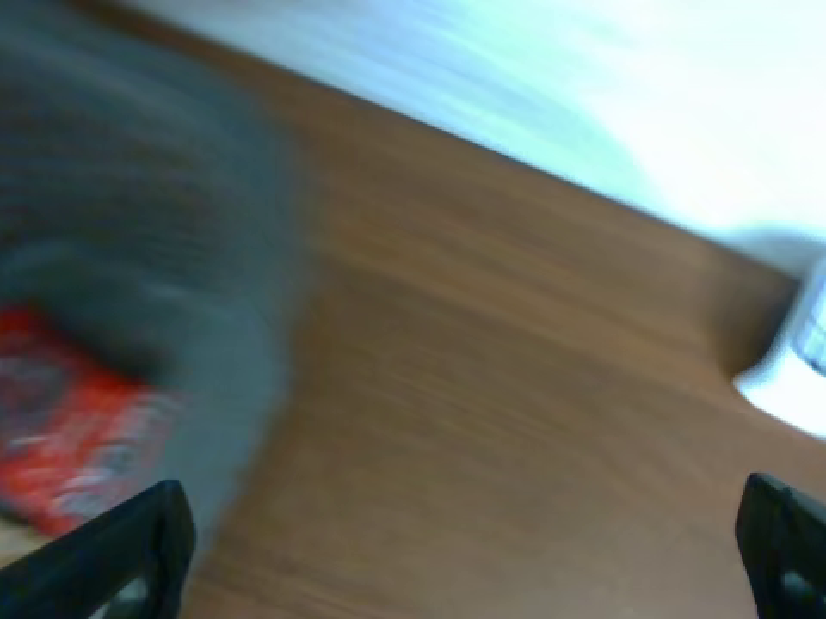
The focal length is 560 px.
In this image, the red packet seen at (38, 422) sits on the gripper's left.
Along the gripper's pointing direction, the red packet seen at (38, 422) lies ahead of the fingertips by 227 mm.
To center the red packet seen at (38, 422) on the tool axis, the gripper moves 289 mm left and 156 mm down.
